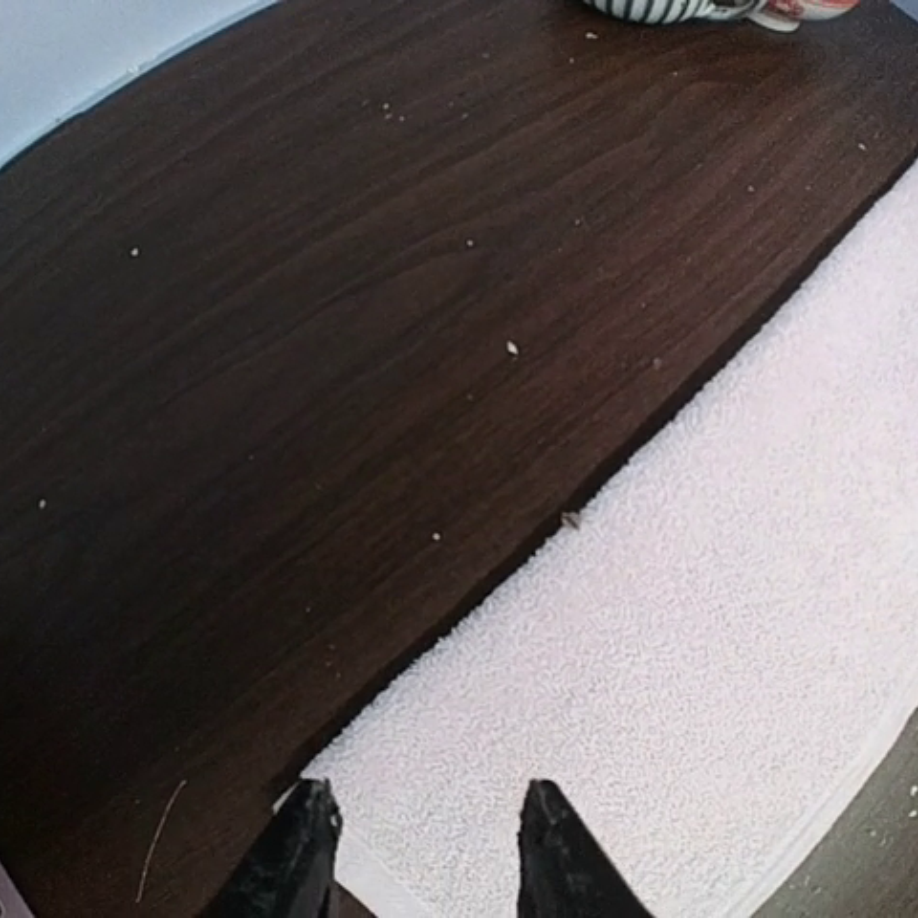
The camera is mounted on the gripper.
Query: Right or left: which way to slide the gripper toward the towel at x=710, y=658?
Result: Right.
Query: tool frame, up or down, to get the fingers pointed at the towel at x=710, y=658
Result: Down.
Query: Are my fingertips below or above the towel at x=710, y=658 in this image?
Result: Below.
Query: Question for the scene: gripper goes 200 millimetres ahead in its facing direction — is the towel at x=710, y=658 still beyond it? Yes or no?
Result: No.
